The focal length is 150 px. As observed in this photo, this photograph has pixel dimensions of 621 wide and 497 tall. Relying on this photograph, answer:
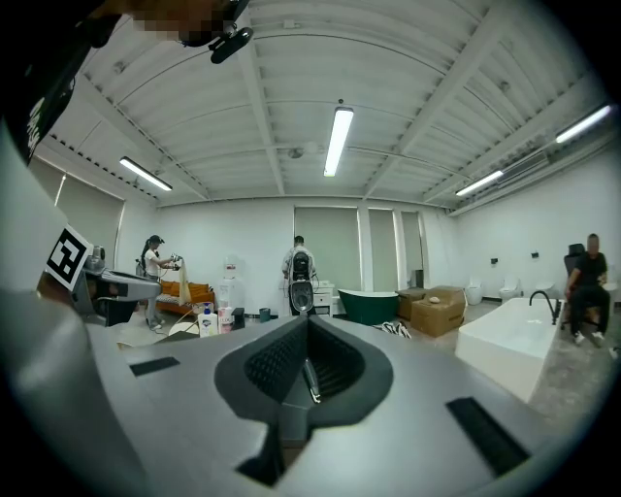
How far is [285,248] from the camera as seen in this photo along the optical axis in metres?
3.159

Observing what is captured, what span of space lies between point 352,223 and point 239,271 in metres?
2.773

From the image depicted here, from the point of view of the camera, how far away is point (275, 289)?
2974mm

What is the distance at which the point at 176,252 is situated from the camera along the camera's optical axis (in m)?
2.949

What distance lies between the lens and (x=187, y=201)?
2983mm

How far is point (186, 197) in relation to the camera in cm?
298.8

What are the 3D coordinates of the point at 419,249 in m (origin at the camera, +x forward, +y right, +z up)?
(3.316, 2.846, -0.115)

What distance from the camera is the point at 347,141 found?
182.8 centimetres

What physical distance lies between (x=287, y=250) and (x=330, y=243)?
973mm

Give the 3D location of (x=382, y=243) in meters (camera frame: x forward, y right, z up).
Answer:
(3.283, 1.714, 0.058)

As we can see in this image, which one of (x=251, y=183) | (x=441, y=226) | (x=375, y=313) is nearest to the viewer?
(x=375, y=313)

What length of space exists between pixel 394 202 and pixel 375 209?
59.4 centimetres

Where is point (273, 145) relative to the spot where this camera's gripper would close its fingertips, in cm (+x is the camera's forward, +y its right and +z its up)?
(157.9, -49.5, 138.7)

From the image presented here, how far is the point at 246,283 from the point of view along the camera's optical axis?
2.947 metres

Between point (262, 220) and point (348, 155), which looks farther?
point (262, 220)

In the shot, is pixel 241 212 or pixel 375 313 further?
pixel 241 212

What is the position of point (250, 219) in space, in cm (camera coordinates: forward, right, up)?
(320.3, -138.8, 59.4)

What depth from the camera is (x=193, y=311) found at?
2.009 meters

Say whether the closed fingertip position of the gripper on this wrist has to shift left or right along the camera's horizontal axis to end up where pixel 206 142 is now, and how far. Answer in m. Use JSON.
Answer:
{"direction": "left", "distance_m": 1.537}

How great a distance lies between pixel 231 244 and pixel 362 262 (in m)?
2.995

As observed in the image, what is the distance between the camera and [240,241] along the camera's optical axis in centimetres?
310.5

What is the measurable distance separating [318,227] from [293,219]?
604mm

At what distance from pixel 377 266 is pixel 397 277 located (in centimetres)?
59.6

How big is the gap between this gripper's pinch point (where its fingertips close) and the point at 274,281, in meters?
3.086

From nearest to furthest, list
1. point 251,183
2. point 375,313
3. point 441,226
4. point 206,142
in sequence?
point 206,142 < point 375,313 < point 251,183 < point 441,226

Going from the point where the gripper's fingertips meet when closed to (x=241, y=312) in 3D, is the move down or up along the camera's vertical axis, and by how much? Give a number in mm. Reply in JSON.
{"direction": "down", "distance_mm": 240}

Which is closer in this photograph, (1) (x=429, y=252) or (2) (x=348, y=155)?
(2) (x=348, y=155)
